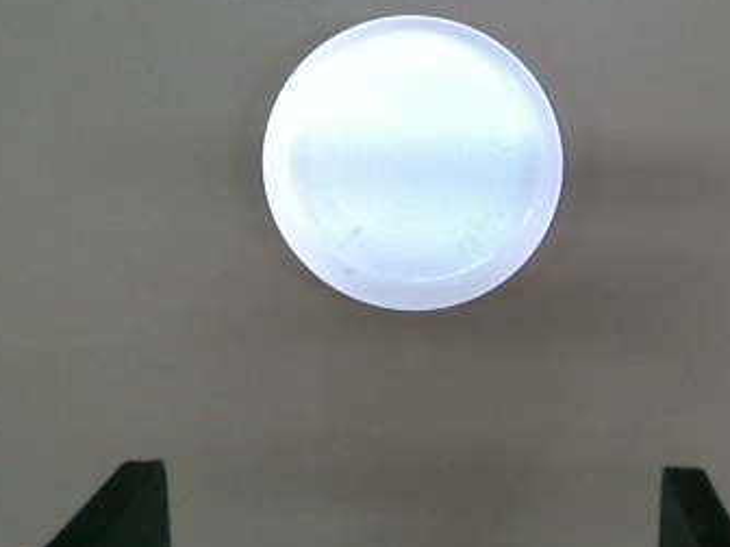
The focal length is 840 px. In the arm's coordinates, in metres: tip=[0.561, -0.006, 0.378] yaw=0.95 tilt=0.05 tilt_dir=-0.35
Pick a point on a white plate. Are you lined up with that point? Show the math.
White plate: pixel (411, 161)
Where the gripper would land: (446, 181)
Error right in the picture: about -0.022 m
Error up in the picture: about 0.013 m
Picture right, in the arm's axes = (cos(yaw), sin(yaw)) = (cos(0.95), sin(0.95)) = (0.582, 0.813)
Picture up, in the arm's axes = (-sin(yaw), cos(yaw)) = (-0.813, 0.582)
Move = error right * picture right + error up * picture up = -0.022 * (0.582, 0.813) + 0.013 * (-0.813, 0.582) = (-0.023, -0.010) m
New position = tip + move = (0.561, -0.006) + (-0.023, -0.010) = (0.538, -0.016) m
Length of the move = sqrt((-0.023)^2 + (-0.010)^2) = 0.025 m
Lined up (within 0.02 m)? 0.025 >= 0.02, so no
